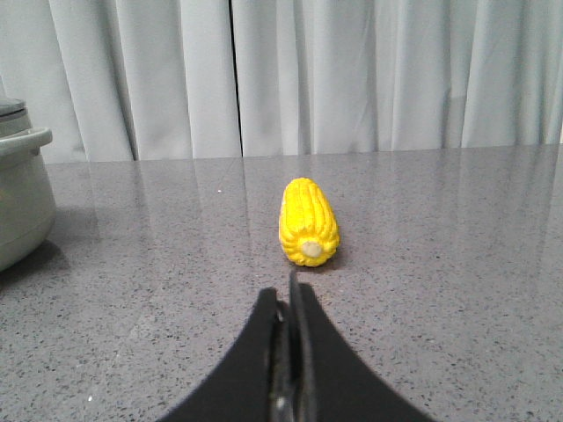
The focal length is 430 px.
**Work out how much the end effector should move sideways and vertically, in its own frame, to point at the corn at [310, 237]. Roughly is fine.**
Right 2 centimeters / down 8 centimeters

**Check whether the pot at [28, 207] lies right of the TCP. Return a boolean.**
False

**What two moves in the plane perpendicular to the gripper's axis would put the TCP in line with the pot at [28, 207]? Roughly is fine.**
Left 23 centimeters / down 7 centimeters

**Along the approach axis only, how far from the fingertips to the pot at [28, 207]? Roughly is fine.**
About 26 centimeters

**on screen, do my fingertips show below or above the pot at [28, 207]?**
Below

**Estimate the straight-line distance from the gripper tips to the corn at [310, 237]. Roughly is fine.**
About 24 centimeters

